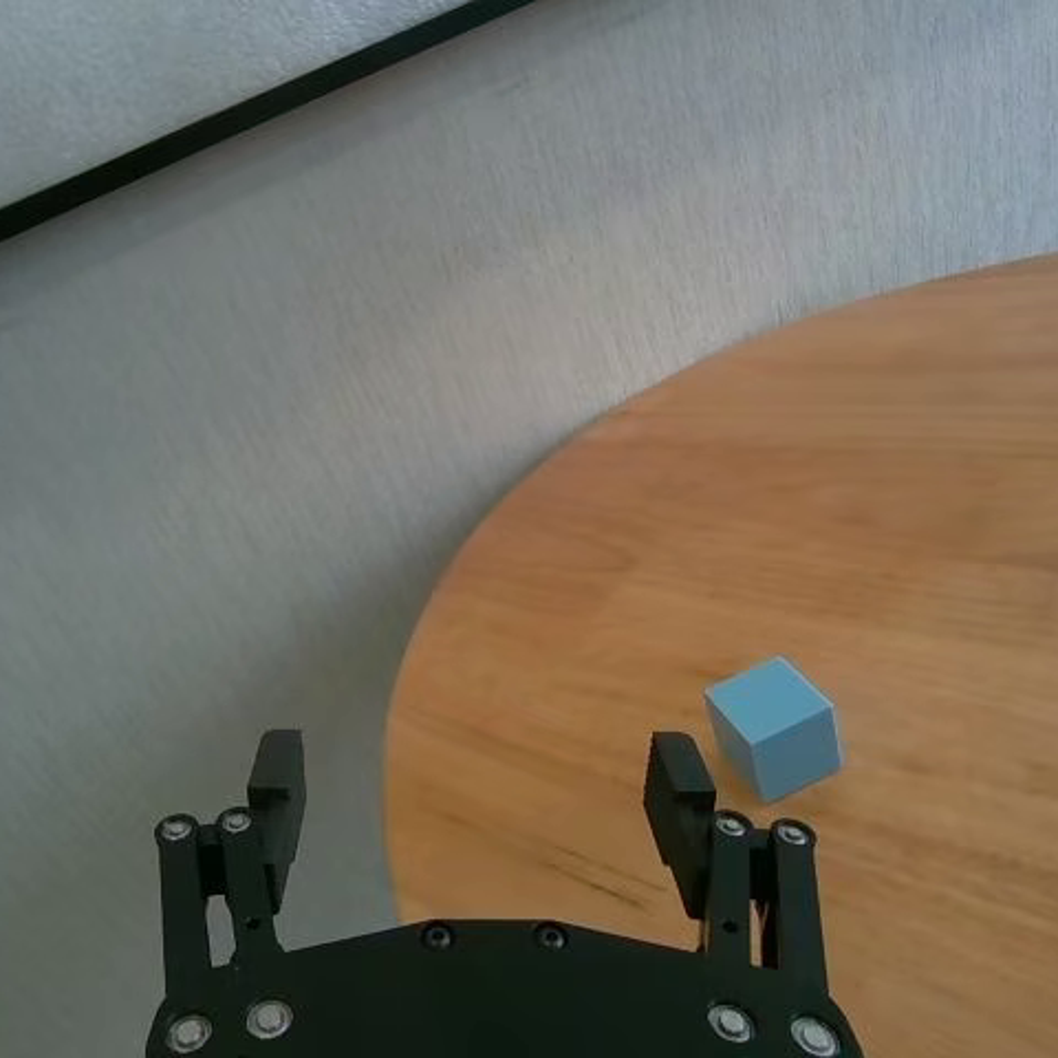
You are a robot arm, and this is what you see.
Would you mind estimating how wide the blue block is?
4.0 centimetres
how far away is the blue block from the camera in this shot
27.9 centimetres
